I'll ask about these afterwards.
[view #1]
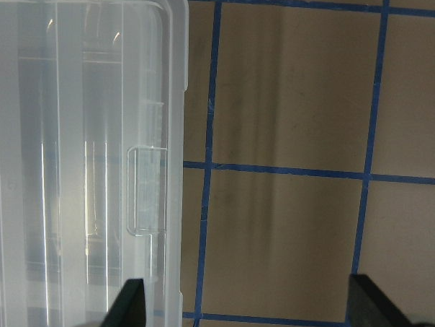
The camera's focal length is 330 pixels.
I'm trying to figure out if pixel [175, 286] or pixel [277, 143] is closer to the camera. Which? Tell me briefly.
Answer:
It looks like pixel [175, 286] is nearer.
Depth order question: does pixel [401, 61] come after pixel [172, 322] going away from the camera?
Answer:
Yes.
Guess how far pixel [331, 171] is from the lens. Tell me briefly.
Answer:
Roughly 49.8 cm from the viewpoint.
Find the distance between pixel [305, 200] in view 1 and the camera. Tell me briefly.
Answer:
That's 50.4 cm.
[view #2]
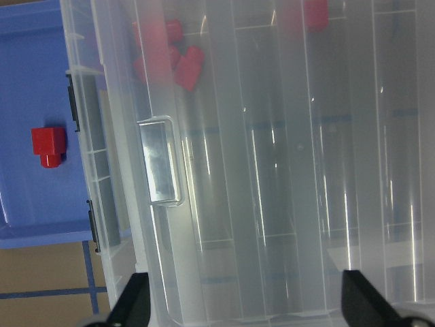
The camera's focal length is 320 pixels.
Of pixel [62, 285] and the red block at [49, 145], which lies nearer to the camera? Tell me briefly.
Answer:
The red block at [49, 145], I think.
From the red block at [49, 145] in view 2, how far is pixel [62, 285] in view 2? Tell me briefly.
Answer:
It comes to 23.0 cm.
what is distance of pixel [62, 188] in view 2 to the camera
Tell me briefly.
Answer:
Depth: 47.3 cm.
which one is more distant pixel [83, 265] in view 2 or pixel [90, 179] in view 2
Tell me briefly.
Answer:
Pixel [83, 265] in view 2 is more distant.
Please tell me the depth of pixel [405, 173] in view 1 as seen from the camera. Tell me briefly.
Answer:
49.7 cm from the camera.
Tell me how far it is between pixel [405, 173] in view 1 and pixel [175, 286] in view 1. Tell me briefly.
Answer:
They're about 37.3 cm apart.
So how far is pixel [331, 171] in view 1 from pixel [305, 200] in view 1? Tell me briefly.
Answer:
Estimated: 5.9 cm.
